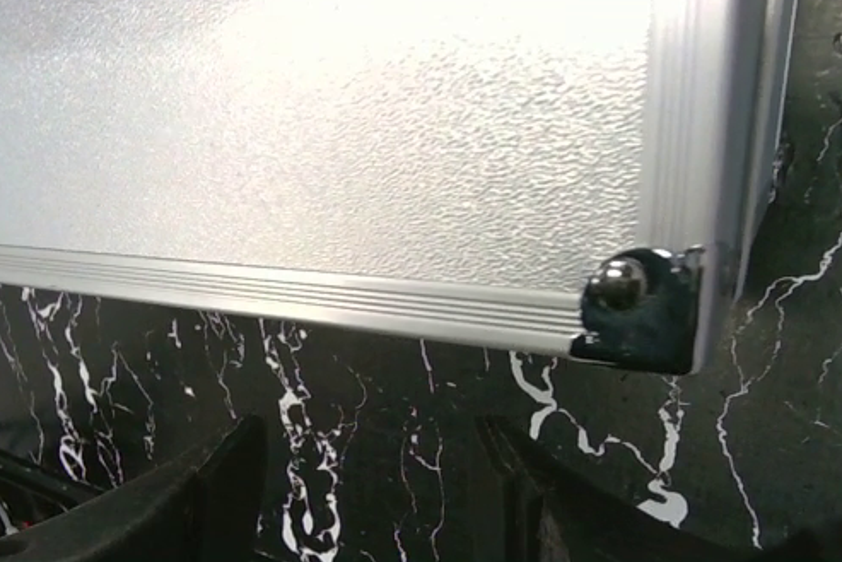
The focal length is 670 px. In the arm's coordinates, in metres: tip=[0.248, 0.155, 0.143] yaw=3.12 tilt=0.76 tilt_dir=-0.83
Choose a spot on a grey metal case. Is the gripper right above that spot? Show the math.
Grey metal case: pixel (501, 139)
Going straight down, the gripper lands at: (561, 293)
Offset right in the image ≈ 0.043 m, after correcting for the viewing angle (in raw pixels, the point is left of the landing spot)
Offset up in the image ≈ 0.064 m
Image right, in the arm's axes = (cos(yaw), sin(yaw)) = (cos(3.12), sin(3.12)) = (-1.000, 0.022)
Image up, in the arm's axes = (-sin(yaw), cos(yaw)) = (-0.022, -1.000)
Move = offset right · image right + offset up · image up = 0.043 · (-1.000, 0.022) + 0.064 · (-0.022, -1.000) = (-0.044, -0.063) m
Goal = tip + move = (0.248, 0.155) + (-0.044, -0.063) = (0.204, 0.092) m
Length of the move = √((-0.044)² + (-0.063)²) = 0.077 m
Lined up (within 0.02 m)? 0.077 ≥ 0.02, so no
